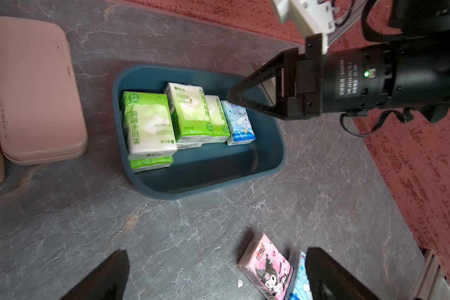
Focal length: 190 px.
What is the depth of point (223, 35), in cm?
45.0
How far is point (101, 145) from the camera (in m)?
0.240
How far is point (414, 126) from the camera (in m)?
0.562
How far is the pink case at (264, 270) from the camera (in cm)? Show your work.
Actual size ≈ 5.6 cm
Opposite edges: (252, 282), (282, 255)
Size in the image = √((282 - 252)² + (282 - 255)²) = 40 px
Depth = focal length × actual size / size in the image = 190 × 5.6 / 40 = 26.6 cm
